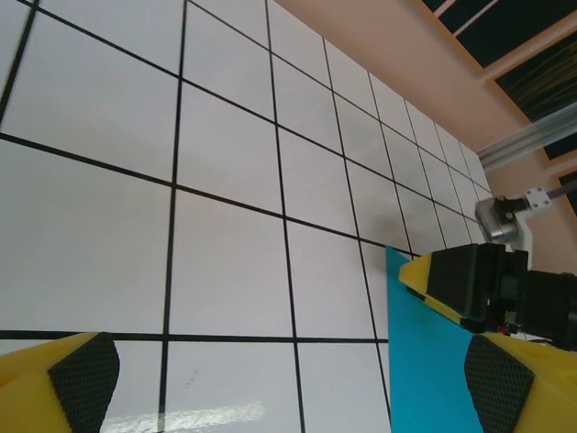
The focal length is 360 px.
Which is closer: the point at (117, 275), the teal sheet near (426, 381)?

the point at (117, 275)

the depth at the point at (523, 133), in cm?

about 77.8 cm

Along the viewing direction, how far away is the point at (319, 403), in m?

about 0.260 m

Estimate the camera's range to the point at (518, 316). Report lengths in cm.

about 28.1 cm

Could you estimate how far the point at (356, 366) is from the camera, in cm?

about 30.0 cm

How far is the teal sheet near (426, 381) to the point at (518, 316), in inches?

about 4.8 in

